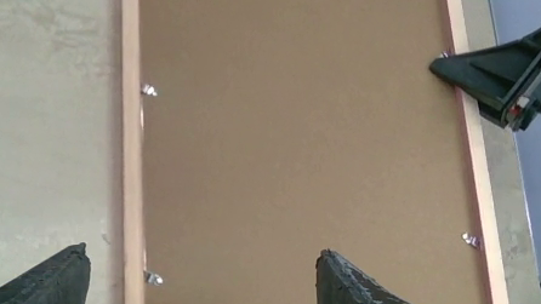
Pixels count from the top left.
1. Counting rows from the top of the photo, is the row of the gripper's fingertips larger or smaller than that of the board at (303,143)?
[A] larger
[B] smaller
[A] larger
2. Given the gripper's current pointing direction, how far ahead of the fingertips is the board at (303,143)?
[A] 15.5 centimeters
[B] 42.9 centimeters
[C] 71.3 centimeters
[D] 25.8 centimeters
[D] 25.8 centimeters
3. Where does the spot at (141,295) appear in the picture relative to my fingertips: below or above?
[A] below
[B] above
[A] below
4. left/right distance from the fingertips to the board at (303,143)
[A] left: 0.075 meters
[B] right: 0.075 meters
[B] right: 0.075 meters
